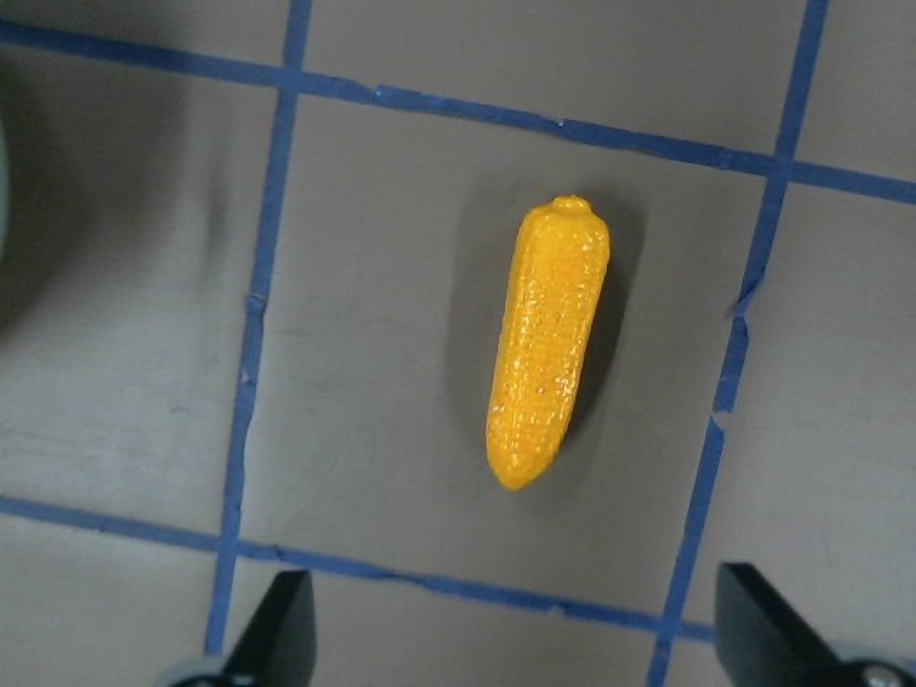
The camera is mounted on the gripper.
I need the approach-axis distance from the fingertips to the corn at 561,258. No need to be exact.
135 mm
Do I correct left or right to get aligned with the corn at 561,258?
Right
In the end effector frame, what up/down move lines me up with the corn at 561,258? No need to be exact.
80 mm up
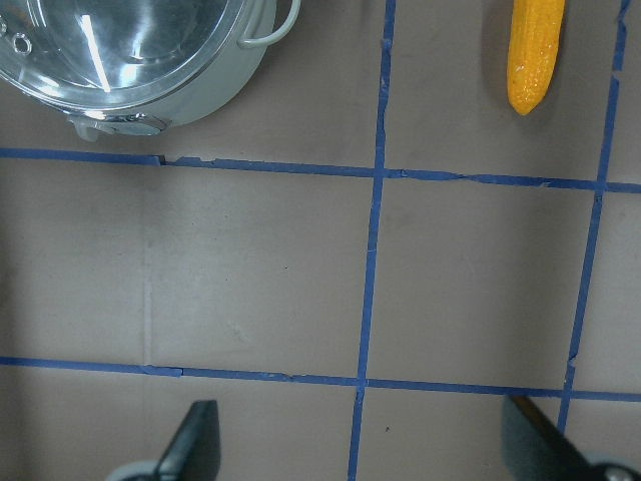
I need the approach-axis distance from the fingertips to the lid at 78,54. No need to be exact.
260 mm
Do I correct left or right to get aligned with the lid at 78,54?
Left
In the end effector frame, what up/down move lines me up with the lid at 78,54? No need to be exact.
190 mm up
